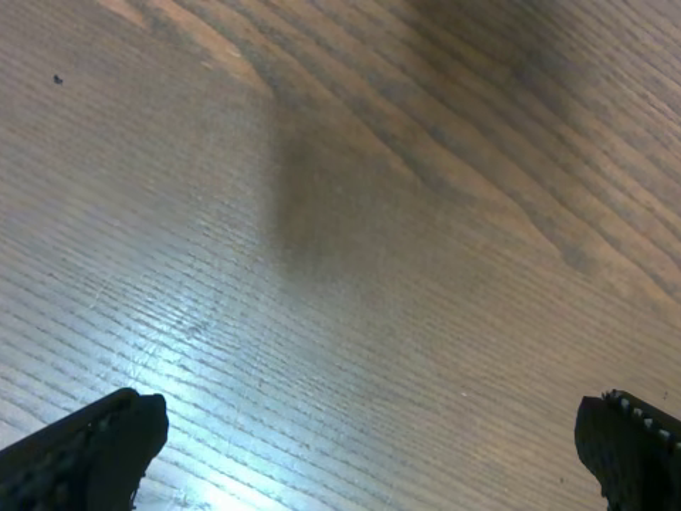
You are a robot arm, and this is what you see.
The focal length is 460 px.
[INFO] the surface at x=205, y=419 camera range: 21.7 centimetres
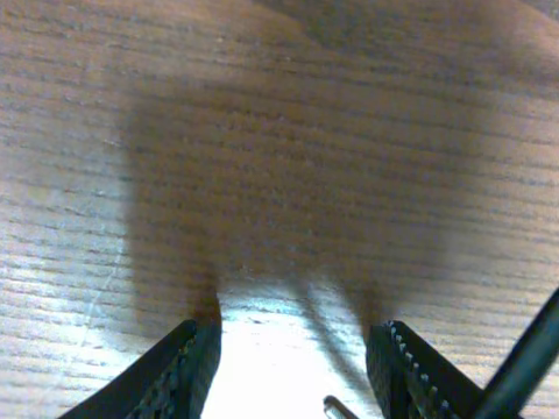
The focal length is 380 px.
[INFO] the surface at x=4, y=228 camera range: 8.7 centimetres
